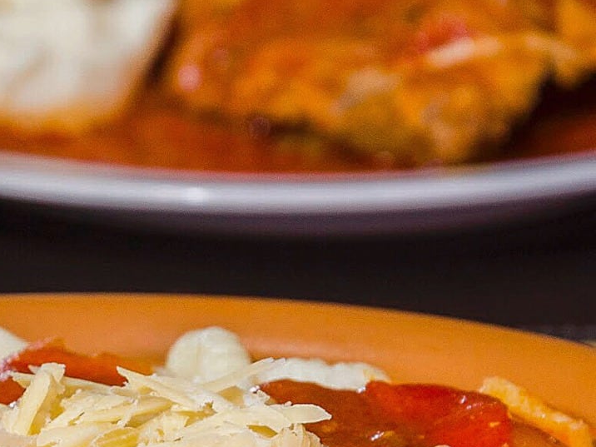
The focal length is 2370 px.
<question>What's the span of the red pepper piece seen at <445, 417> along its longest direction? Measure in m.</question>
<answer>approximately 0.025m</answer>
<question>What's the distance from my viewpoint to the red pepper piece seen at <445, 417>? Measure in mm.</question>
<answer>approximately 389mm</answer>
